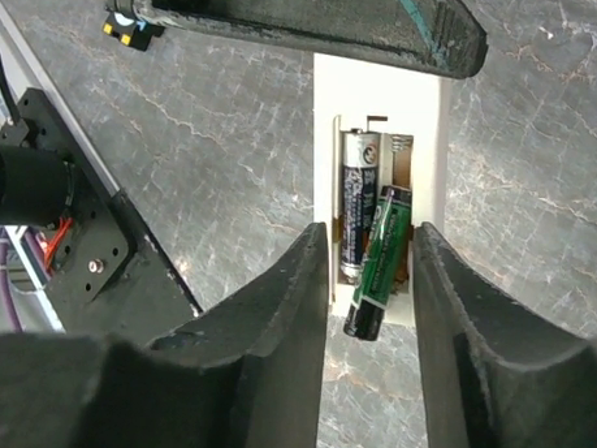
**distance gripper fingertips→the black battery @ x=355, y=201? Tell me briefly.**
1.1 centimeters away.

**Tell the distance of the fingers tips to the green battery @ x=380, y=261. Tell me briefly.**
It measures 0.8 centimeters.

